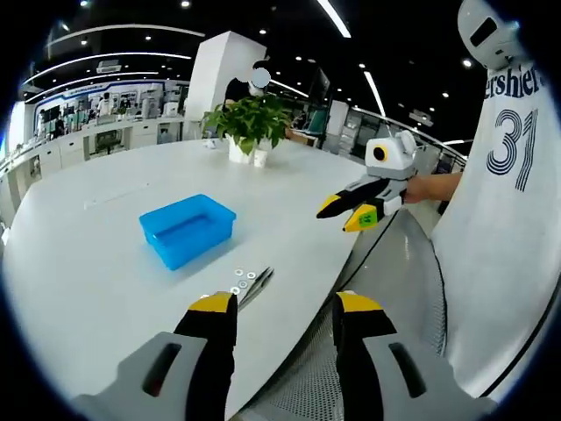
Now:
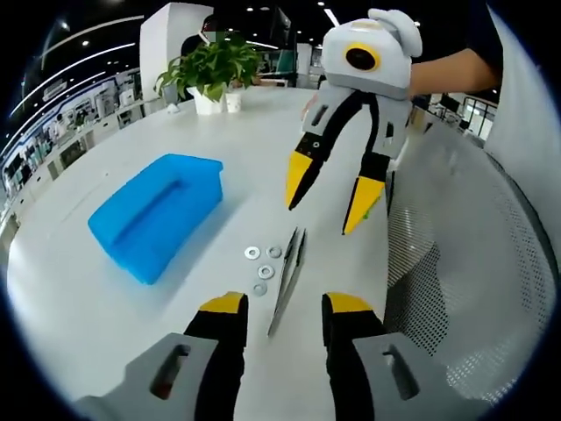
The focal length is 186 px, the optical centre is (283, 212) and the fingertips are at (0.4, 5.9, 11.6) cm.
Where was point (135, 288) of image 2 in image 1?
[160, 269]
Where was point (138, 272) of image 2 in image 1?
[170, 260]
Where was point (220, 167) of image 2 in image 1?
[234, 217]
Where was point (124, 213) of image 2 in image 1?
[164, 222]
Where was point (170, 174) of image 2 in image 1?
[200, 209]
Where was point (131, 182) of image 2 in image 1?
[173, 205]
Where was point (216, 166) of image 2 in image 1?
[231, 215]
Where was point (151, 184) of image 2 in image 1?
[186, 211]
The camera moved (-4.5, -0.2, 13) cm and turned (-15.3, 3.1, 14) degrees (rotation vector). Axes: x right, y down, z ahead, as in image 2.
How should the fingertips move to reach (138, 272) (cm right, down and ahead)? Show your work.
Same point in image 1: (170, 260)
Lens distortion: too large to triangulate
Estimated depth: about 12.4 cm
Right of the camera: about -13.2 cm
Down from the camera: about 5.5 cm
Offset = (right, down, depth) - fingertips = (-13.2, 5.5, 12.4) - (0.4, 5.9, 11.6) = (-13.6, -0.4, 0.8) cm
Between the fingers? no
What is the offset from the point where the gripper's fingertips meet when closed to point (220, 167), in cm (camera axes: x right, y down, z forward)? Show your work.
Same point in image 1: (234, 217)
Lens distortion: too large to triangulate
Estimated depth: about 21.3 cm
Right of the camera: about -7.7 cm
Down from the camera: about -5.5 cm
Offset = (right, down, depth) - fingertips = (-7.7, -5.5, 21.3) - (0.4, 5.9, 11.6) = (-8.1, -11.4, 9.7) cm
Between the fingers? no
